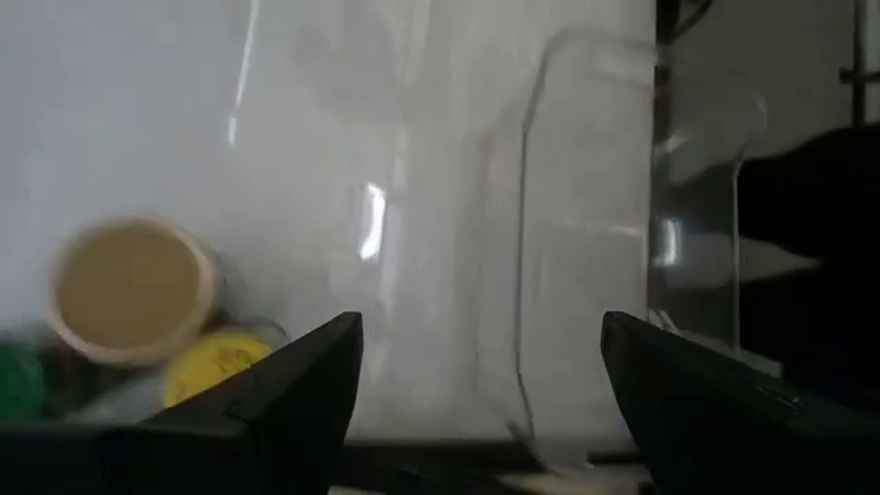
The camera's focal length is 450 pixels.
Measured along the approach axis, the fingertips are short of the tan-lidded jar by 6.4 cm.
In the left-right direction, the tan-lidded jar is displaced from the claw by 13.6 cm left.
